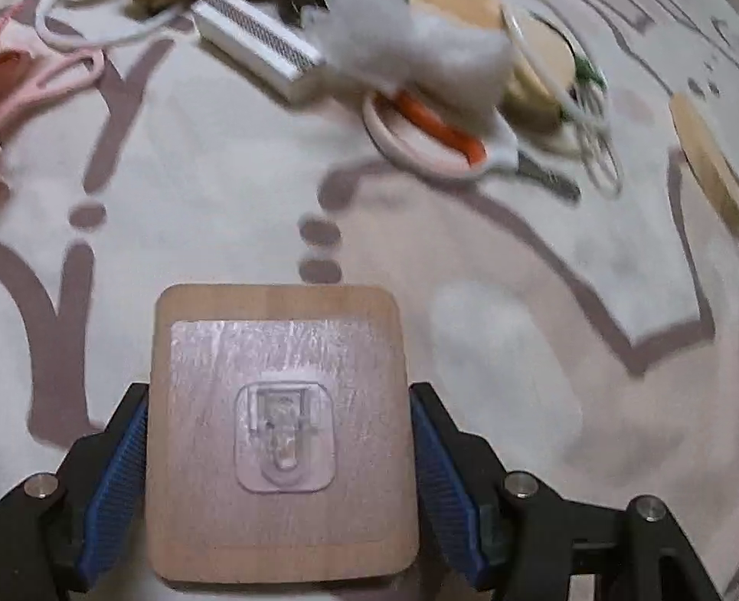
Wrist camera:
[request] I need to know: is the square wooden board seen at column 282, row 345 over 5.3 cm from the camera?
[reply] yes
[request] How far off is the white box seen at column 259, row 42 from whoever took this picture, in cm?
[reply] 16.2 cm
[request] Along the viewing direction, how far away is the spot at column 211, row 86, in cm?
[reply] 16.8 cm
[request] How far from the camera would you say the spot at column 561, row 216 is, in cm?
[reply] 18.2 cm
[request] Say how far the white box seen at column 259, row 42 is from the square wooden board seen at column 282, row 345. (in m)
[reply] 0.125 m
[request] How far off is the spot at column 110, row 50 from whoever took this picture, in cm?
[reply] 16.6 cm
